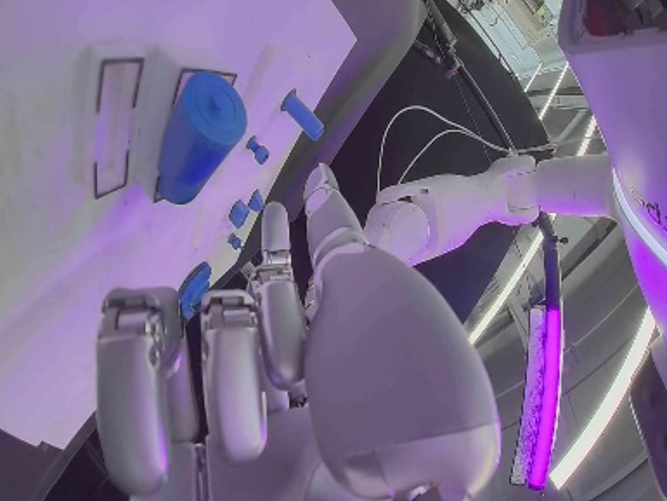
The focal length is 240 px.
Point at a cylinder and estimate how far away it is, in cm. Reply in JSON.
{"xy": [208, 118], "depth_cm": 9.4}
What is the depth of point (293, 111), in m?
0.203
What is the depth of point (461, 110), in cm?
57.5
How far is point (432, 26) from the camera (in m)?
0.496
